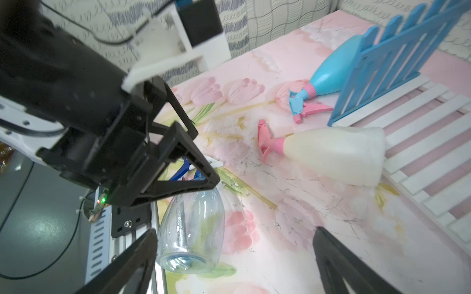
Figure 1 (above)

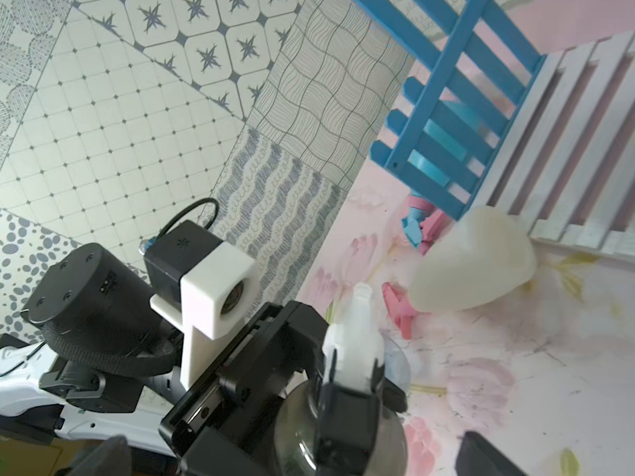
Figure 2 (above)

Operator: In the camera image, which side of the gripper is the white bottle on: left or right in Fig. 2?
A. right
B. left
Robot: A.
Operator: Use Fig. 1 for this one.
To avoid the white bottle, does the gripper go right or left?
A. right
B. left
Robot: B.
